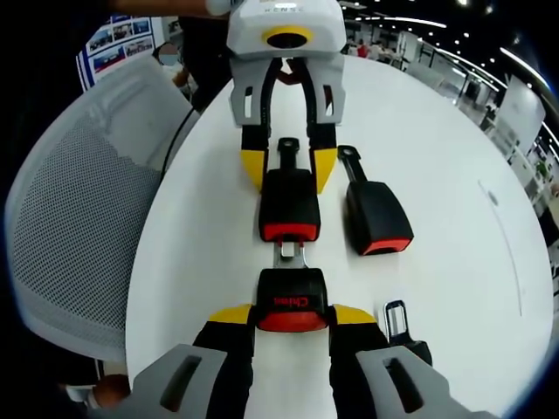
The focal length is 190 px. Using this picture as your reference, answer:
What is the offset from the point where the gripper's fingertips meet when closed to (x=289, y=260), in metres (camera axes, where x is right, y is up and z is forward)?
(-0.001, 0.023, 0.035)

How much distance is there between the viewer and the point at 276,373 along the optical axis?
10.8cm

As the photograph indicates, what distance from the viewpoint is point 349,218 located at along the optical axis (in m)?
0.18

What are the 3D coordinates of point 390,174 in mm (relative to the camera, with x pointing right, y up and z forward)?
(145, 59, 222)

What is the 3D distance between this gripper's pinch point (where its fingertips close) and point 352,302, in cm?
5.6

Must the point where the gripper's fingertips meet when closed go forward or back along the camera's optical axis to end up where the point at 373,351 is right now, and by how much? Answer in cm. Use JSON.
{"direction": "back", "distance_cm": 7.1}

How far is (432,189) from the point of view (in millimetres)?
210

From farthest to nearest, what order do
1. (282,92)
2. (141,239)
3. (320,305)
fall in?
(282,92)
(141,239)
(320,305)

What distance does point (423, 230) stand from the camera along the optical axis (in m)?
0.17

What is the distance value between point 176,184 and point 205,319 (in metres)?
0.17

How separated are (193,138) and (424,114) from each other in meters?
0.60

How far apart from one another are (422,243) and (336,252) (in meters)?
0.11

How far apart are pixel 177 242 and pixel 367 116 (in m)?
0.39

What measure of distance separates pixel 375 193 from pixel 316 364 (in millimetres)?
163

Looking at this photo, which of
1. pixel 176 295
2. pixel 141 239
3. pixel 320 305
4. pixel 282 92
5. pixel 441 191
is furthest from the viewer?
pixel 282 92

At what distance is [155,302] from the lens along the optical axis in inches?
5.28

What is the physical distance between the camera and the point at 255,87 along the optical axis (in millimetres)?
123

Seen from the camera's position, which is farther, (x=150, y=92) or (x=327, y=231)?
(x=150, y=92)

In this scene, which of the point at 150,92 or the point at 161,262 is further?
the point at 150,92

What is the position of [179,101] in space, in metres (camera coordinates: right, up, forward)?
(-0.211, 0.229, 0.271)

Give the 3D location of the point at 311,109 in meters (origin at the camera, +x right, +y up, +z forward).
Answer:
(0.023, 0.096, 0.145)

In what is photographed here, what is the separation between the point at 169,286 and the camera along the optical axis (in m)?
0.14

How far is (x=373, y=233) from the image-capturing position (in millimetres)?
140

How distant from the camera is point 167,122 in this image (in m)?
0.28

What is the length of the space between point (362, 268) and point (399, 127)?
325 mm

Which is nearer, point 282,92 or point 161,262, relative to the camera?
point 161,262

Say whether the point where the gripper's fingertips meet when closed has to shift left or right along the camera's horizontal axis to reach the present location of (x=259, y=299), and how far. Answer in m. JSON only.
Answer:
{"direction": "left", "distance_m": 0.021}
